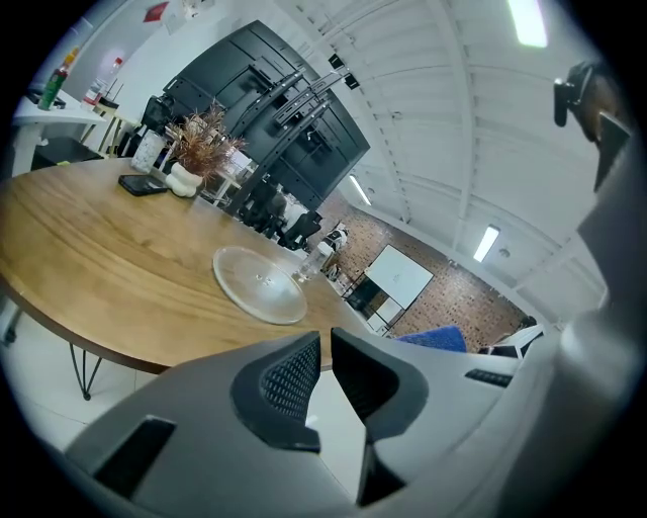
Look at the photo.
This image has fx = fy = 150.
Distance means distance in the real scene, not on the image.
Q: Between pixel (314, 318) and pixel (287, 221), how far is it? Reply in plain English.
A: Somewhere around 254.1cm.
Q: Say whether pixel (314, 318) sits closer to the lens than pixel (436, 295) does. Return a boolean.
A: True
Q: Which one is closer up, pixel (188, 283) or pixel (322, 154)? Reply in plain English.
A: Pixel (188, 283), I think.
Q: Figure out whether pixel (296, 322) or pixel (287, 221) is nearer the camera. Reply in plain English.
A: pixel (296, 322)
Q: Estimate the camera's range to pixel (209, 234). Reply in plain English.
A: About 33.9cm from the camera.
